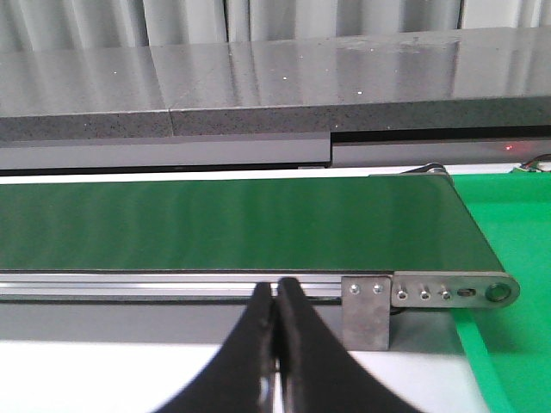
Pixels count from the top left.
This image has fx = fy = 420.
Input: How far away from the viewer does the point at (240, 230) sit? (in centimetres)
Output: 35
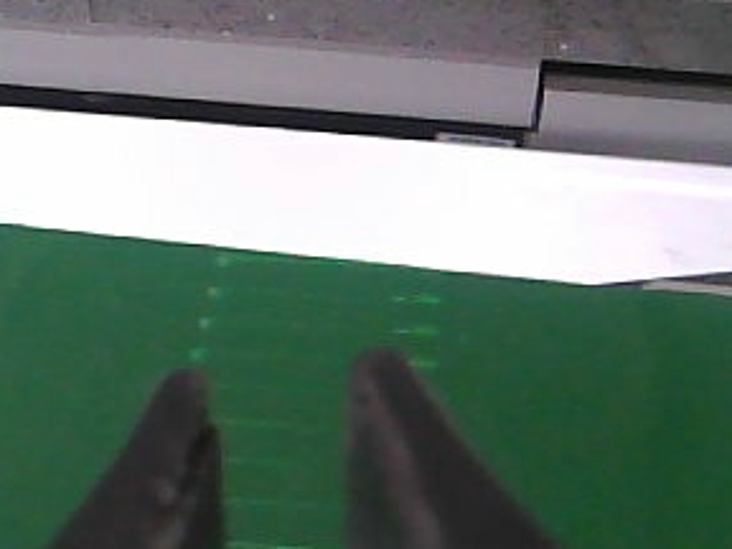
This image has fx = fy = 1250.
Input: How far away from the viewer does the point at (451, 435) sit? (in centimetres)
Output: 10
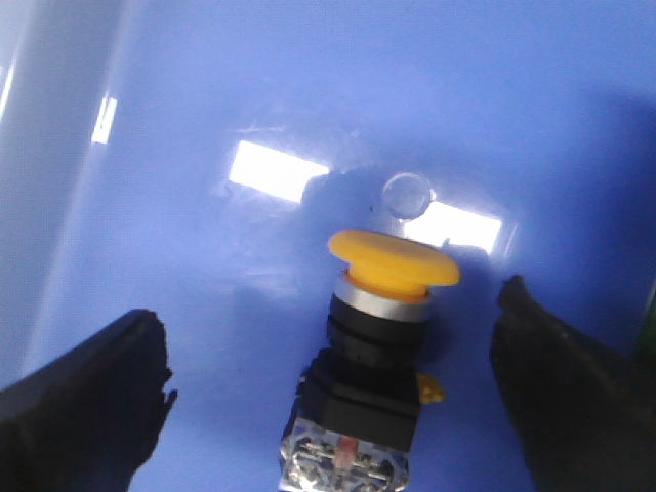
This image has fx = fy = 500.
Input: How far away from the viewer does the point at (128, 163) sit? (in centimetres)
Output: 18
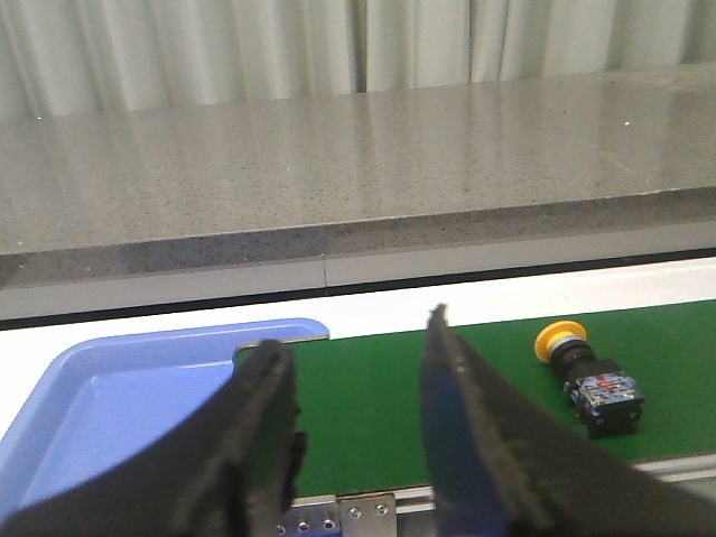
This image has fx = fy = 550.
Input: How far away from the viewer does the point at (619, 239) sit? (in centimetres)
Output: 64
